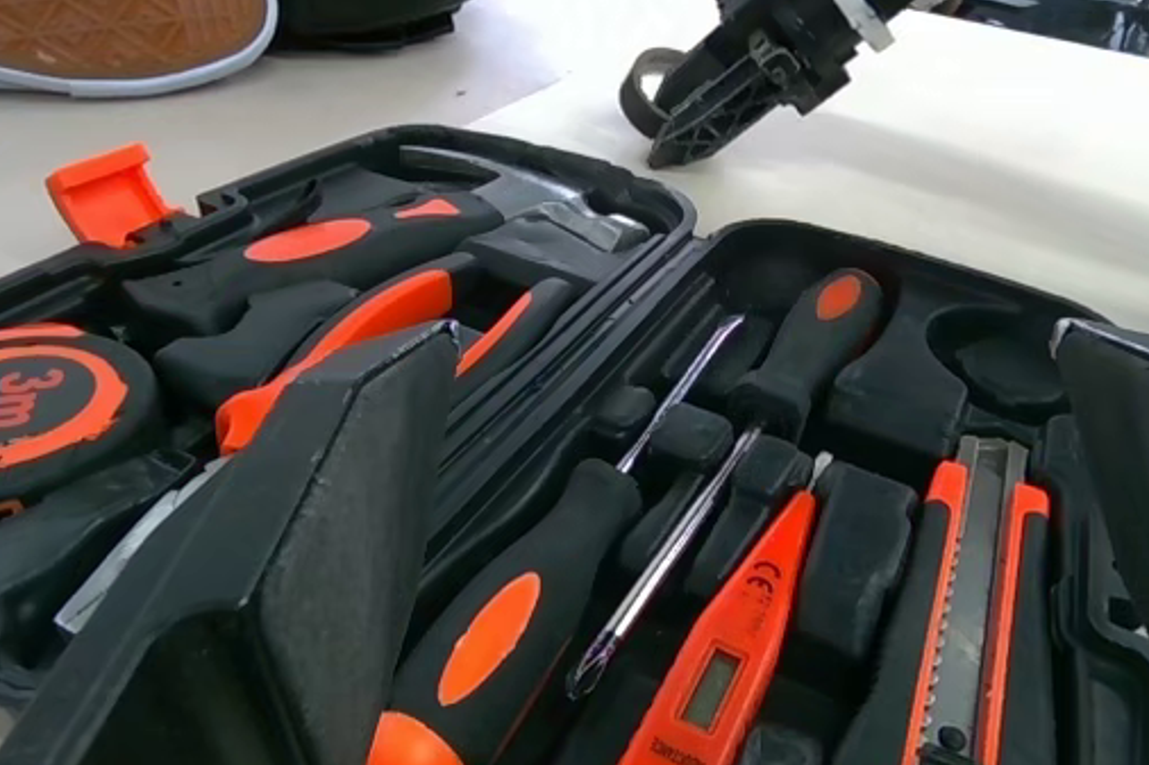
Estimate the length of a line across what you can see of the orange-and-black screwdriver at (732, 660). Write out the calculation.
True size ~ 1.7 cm
Edge pixels: (689, 636), (769, 680)
Size in the image = sqrt((769 - 689)**2 + (680 - 636)**2) = 91 px
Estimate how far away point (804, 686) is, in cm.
18.0
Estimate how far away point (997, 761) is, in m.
0.156
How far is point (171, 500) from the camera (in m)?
0.182
